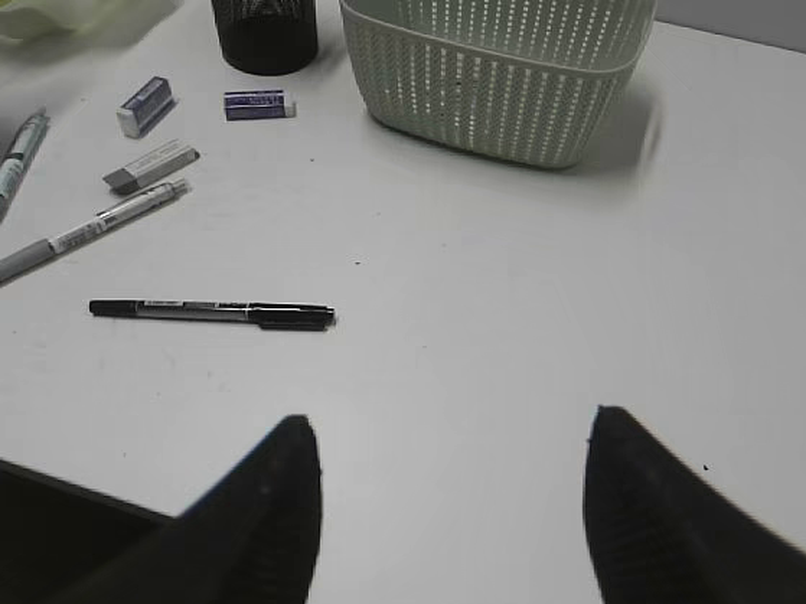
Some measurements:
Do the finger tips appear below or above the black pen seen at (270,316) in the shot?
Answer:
below
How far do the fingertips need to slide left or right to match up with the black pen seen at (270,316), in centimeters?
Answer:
10.4 cm to the left
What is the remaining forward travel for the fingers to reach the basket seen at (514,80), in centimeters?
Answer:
37.1 cm
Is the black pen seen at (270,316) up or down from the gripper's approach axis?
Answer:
down
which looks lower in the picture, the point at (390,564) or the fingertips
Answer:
the point at (390,564)
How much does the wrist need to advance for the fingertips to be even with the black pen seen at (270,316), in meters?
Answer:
0.275 m
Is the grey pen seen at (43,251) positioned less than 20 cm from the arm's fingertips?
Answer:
no
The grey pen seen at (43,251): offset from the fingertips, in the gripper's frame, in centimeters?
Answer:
24.0 cm to the left, 6.5 cm down and 30.8 cm forward
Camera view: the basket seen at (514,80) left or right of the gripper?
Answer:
right
